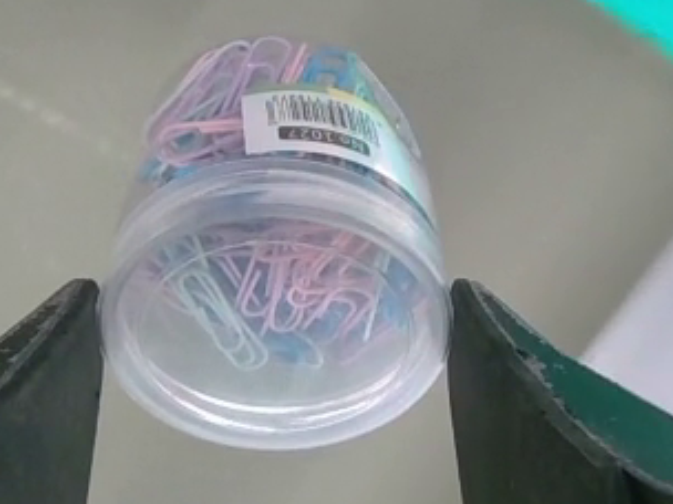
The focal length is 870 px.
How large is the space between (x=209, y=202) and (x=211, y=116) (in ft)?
0.072

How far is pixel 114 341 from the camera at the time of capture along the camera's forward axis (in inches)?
5.74

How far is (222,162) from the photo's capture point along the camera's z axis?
0.460 ft

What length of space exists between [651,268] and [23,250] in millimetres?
279

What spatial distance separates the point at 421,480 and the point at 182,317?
0.293 meters

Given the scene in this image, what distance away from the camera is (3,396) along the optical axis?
94mm

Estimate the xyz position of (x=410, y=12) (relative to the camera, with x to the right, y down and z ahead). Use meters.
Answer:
(0.027, -0.086, 0.308)

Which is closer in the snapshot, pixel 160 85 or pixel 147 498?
pixel 160 85

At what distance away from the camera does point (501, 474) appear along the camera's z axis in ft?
0.363

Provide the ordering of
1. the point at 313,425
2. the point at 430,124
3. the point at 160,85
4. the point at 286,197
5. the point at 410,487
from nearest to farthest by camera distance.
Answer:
the point at 286,197
the point at 313,425
the point at 160,85
the point at 430,124
the point at 410,487

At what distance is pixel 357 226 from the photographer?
0.457ft

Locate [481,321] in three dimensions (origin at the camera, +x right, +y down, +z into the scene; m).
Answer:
(0.021, 0.010, 0.126)

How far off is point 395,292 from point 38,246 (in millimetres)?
188

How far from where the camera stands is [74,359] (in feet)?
0.383

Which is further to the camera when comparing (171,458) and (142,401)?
(171,458)

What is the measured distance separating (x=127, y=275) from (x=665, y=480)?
92 millimetres

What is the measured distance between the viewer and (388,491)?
41.3cm

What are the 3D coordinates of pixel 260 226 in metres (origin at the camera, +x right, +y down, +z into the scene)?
(-0.012, -0.004, 0.139)

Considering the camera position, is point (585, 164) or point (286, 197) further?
point (585, 164)

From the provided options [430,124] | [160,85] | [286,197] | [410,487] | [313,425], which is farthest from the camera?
[410,487]

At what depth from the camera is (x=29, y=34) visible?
0.872 feet

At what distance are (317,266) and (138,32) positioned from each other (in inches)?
6.45

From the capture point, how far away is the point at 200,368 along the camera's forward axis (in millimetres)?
154
